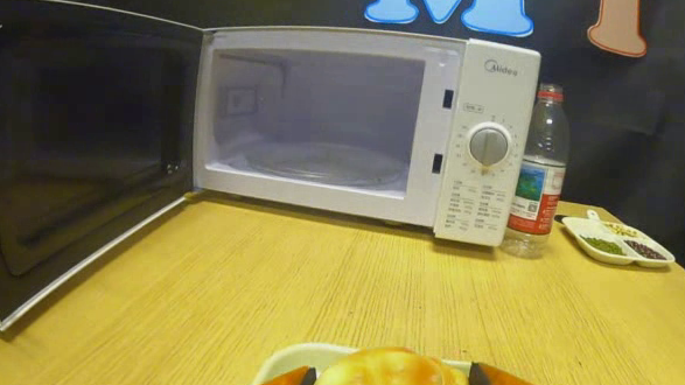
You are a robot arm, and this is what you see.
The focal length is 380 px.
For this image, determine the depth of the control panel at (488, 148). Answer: 35.0 cm
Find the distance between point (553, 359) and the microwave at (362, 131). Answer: 33.9 cm
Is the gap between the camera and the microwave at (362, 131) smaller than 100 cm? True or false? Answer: true
